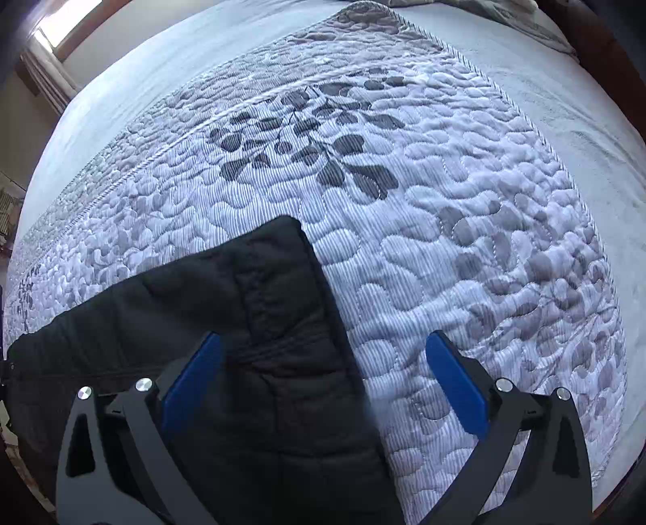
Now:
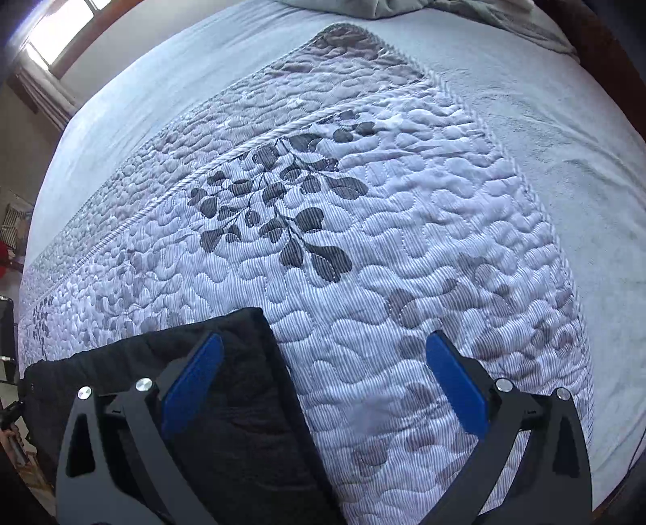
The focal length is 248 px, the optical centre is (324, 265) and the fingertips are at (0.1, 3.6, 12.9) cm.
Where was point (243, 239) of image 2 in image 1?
[273, 165]
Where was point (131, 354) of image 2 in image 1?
[123, 301]
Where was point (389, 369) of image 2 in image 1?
[448, 290]
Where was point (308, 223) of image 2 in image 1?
[347, 147]
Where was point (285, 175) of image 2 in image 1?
[317, 113]
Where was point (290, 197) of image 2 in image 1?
[325, 127]
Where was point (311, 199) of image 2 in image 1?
[349, 128]
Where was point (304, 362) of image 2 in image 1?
[350, 285]
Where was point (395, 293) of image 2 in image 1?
[445, 210]
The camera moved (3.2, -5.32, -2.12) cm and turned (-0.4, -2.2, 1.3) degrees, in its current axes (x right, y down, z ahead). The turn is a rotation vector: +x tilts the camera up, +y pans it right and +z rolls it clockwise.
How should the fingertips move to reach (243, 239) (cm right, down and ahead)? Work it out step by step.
In image 1: (273, 165)
Lens distortion: too large to triangulate
Depth by eye: about 19.1 cm
Right of the camera: about -6.5 cm
Down from the camera: about -2.0 cm
From the fingertips = (right, down, depth) - fingertips = (-6.5, -2.0, 19.1) - (0.1, 3.6, 12.9) = (-6.6, -5.6, 6.2) cm
Would the fingertips close on that exact spot? no
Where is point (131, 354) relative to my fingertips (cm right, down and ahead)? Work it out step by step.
In image 1: (123, 301)
Lens distortion: too large to triangulate
Depth by eye: about 15.8 cm
Right of the camera: about -17.0 cm
Down from the camera: about 7.9 cm
From the fingertips = (right, down, depth) - fingertips = (-17.0, 7.9, 15.8) - (0.1, 3.6, 12.9) = (-17.1, 4.3, 2.9) cm
Would the fingertips close on that exact spot? no
